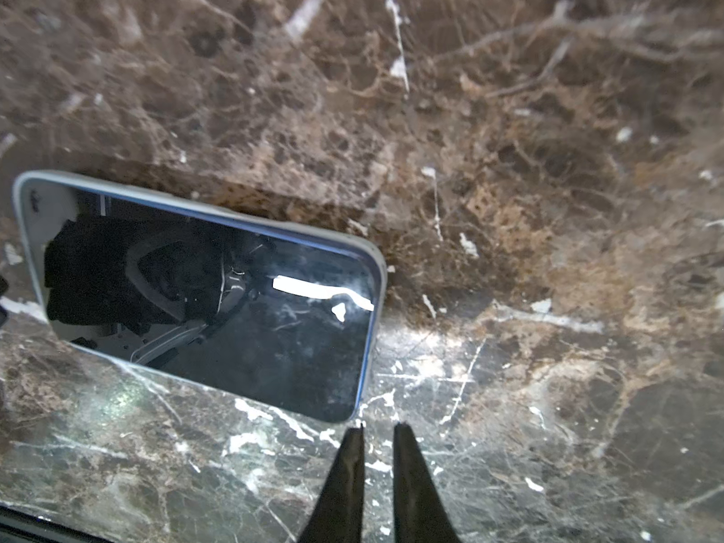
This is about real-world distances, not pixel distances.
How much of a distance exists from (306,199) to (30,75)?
11.4 centimetres

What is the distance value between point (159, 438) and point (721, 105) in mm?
270

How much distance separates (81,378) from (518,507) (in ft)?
0.762

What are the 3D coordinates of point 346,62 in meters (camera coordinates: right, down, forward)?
(-0.005, -0.064, 0.099)

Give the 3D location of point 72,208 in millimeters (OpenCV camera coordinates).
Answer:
(-112, -23, 125)

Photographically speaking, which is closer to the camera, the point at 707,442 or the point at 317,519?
the point at 317,519

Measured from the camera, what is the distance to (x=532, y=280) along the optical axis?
0.109 metres

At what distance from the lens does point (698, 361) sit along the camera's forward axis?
0.106m

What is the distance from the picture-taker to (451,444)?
13.8cm

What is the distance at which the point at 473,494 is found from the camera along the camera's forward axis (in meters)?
0.145

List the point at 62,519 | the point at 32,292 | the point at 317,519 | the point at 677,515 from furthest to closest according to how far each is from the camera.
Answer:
the point at 62,519 → the point at 32,292 → the point at 677,515 → the point at 317,519

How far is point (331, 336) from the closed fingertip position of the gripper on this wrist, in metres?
0.040

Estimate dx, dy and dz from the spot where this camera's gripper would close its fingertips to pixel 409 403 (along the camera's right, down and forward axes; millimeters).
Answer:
(17, 6, 41)

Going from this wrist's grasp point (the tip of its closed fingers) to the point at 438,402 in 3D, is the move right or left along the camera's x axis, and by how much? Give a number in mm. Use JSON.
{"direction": "right", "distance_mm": 30}

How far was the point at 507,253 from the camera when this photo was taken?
0.108 metres

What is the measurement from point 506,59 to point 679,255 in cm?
8.5

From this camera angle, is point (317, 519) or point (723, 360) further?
point (723, 360)

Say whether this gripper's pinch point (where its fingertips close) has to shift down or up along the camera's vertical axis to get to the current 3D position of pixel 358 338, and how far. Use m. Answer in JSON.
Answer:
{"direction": "up", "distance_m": 0.025}

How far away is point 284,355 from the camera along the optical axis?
0.418ft

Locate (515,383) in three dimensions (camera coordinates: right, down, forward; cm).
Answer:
(6.4, 4.3, 12.3)

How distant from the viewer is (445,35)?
92mm

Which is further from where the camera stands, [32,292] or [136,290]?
[32,292]

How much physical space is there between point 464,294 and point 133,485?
0.224 m

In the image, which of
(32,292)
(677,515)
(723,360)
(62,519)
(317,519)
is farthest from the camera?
(62,519)

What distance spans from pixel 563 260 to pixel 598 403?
61 millimetres

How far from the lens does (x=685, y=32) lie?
0.080 m

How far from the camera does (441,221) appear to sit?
0.109 metres
